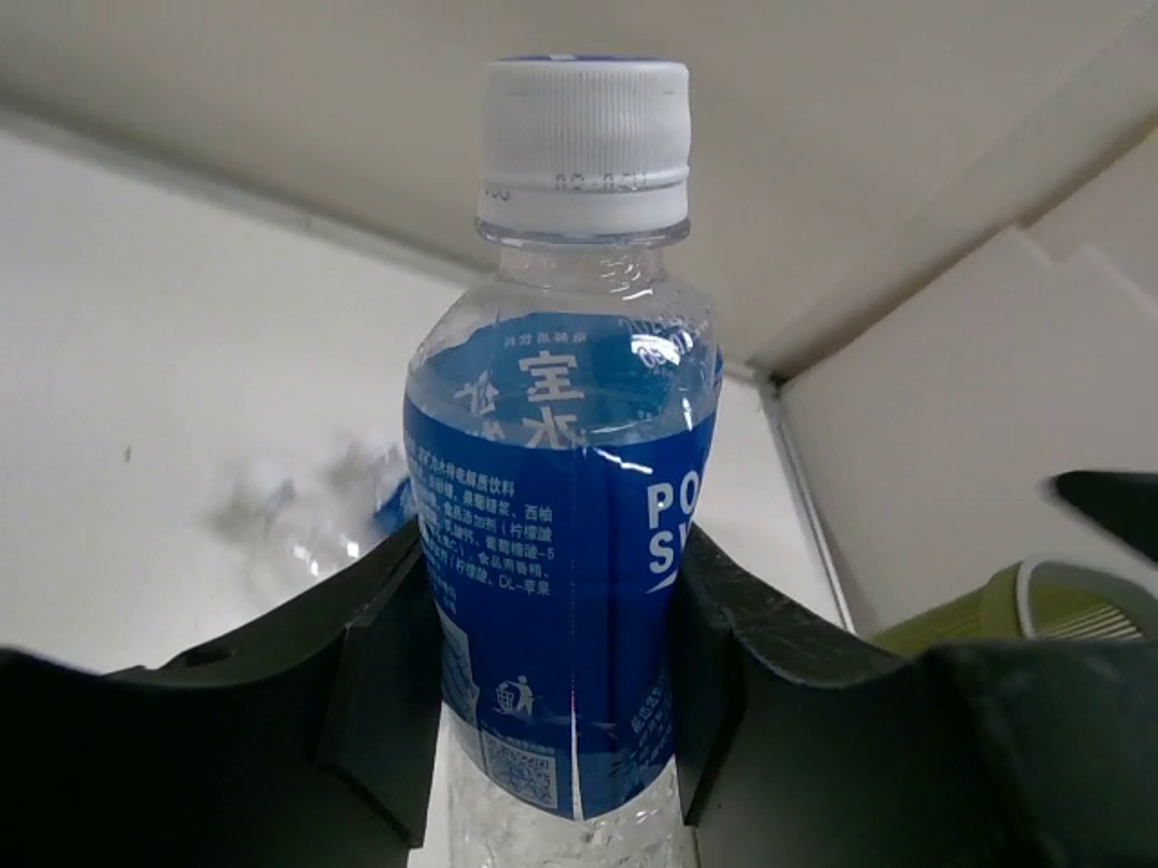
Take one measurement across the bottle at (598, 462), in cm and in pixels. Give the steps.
Real span ≈ 4.3 cm
Edge pixels: (408, 462), (706, 462)
Span in pixels = 706 - 408 = 298 px
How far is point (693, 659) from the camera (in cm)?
10.0
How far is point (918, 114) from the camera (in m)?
0.679
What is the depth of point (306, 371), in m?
0.554
